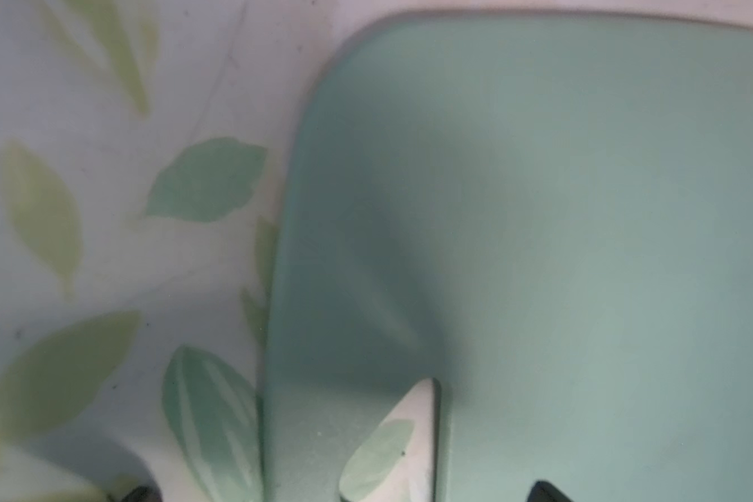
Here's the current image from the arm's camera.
(1) In the wrist cam view, is the green board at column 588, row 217 up or down from where the gripper points, and by how much, in cm? Count down as positive.
Solution: -4.7
(2) Please tell me the depth of the green board as seen from the camera. Answer in cm.
Solution: 11.5
(3) In order to align with the green board, should the arm translate left or right?
Solution: right
